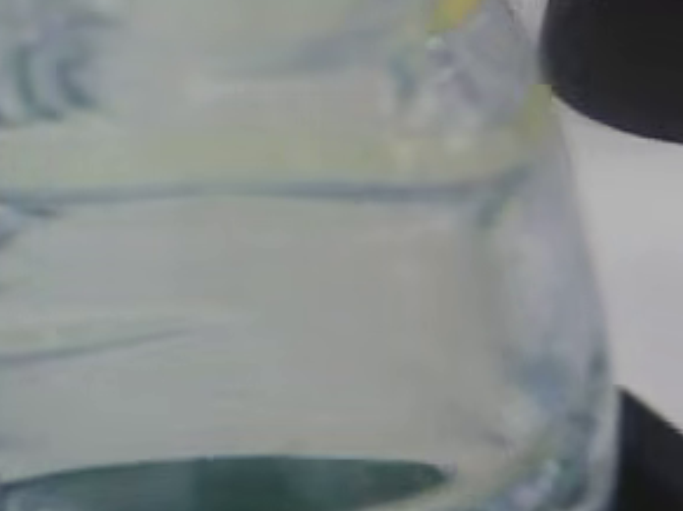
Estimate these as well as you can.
Quick one: depth of the surface at <616, 493>? (in inches)
Answer:
~4.2 inches
How far is the surface at <648, 355> from me, looking through this camera? (in inches)
Answer:
~10.3 inches
What's the distance to the surface at <562, 341> from the camera position? (in inches)
Answer:
~10.5 inches
Farther one, the surface at <538, 104> or the surface at <658, 240>?
Answer:
The surface at <538, 104>
From where this photo was taken, how far away is the surface at <613, 111>? (in inches)
Answer:
~13.1 inches
